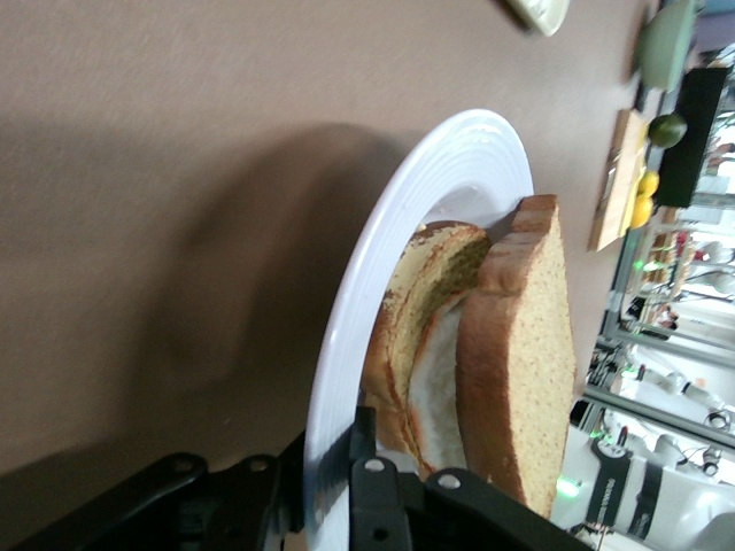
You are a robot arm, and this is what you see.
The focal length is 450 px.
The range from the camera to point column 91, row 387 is 125 mm.
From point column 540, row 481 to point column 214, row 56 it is 195 mm.
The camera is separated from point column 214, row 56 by 132 mm.
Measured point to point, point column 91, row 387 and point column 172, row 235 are 49 mm apart.
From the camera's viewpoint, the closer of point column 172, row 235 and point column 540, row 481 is point column 172, row 235.
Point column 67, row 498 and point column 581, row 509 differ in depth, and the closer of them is point column 67, row 498.
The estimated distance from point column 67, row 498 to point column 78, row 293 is 62 mm.
